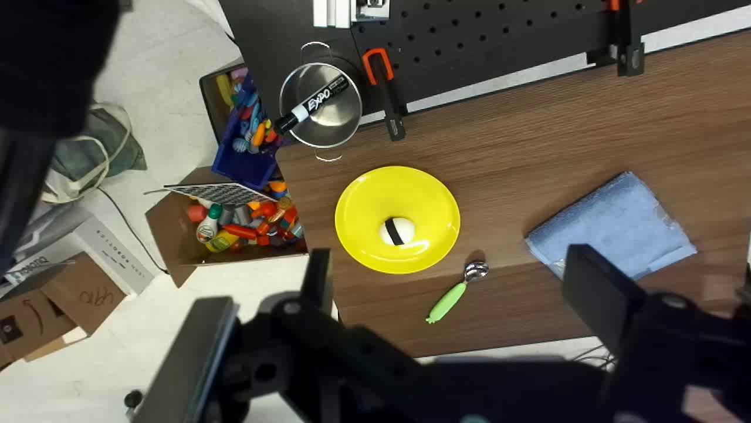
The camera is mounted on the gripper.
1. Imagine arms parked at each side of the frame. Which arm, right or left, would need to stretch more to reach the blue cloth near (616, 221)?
Left
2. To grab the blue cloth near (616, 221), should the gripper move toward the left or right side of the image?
Right
